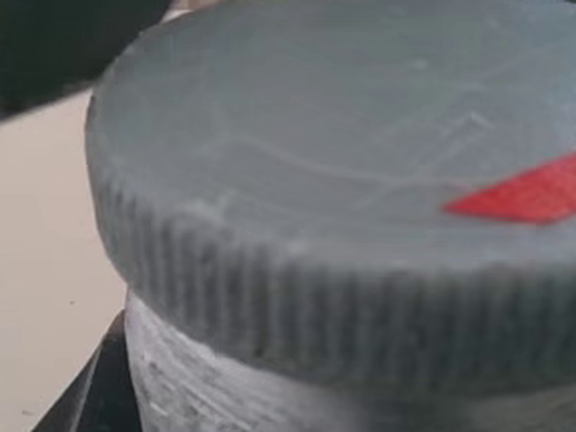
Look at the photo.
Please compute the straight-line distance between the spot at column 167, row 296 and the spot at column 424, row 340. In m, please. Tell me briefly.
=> 0.017 m
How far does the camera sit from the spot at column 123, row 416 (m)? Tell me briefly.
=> About 0.067 m.
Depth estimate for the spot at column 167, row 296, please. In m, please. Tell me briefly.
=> About 0.054 m.
